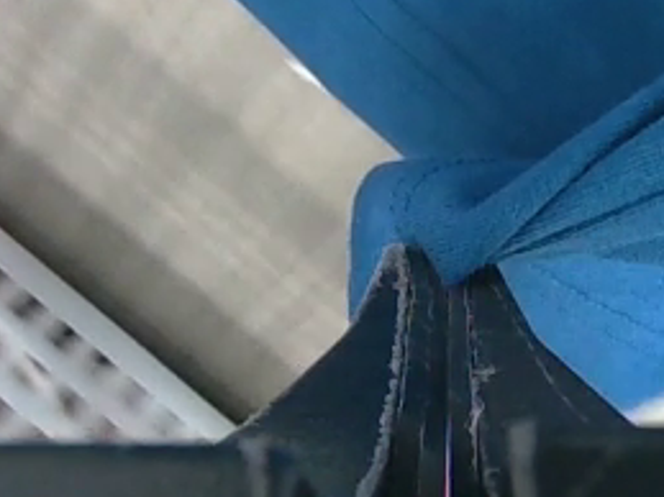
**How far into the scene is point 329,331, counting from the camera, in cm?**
Its depth is about 24.0 centimeters.

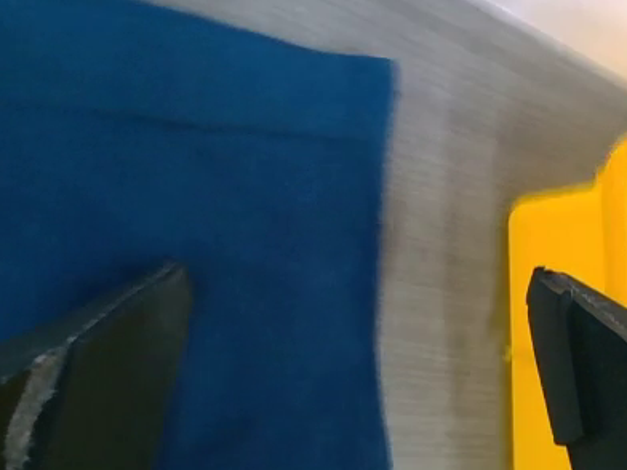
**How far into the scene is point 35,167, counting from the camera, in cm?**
Its depth is about 14.4 centimeters.

